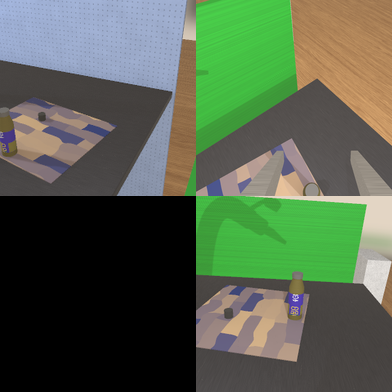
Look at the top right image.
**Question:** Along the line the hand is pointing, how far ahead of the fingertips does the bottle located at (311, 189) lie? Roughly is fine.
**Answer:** ~19 cm

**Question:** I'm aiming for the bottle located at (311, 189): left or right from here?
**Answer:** left

